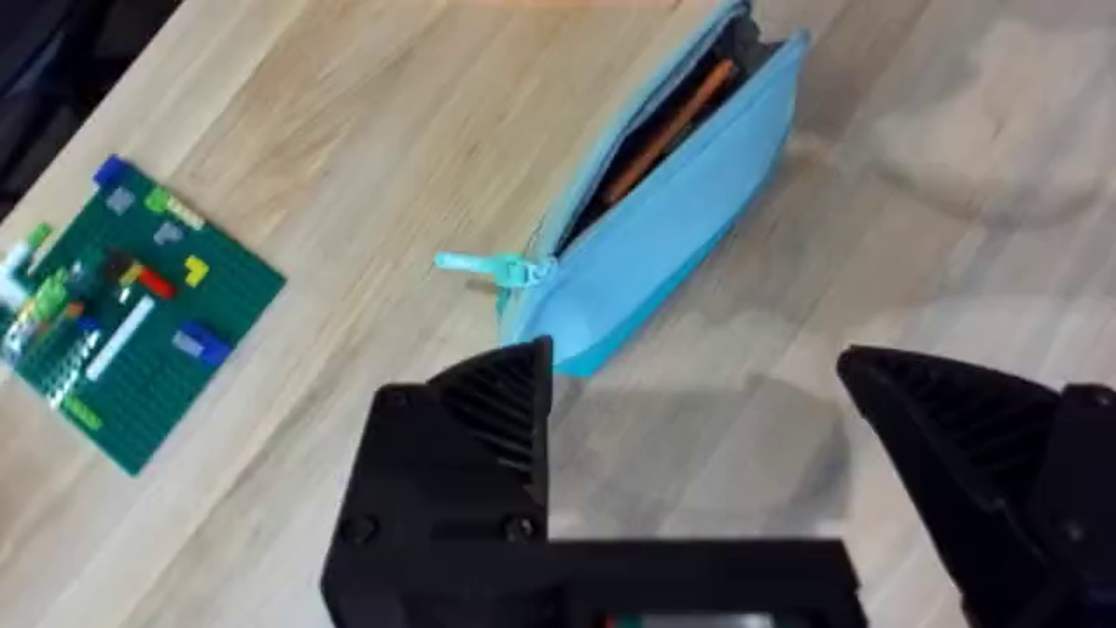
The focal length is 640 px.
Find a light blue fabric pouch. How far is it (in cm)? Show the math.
Location: (602, 264)
Opposite edges: (500, 327), (799, 64)
Span in the image = sqrt((799 - 500)^2 + (327 - 64)^2) = 398 px
Physical span: about 20.5 cm
Depth = focal length * physical span / span in the image = 640 * 20.5 / 398 = 33.0 cm
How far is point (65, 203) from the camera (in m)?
0.456
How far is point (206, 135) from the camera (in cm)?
45.7
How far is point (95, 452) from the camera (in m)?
0.417
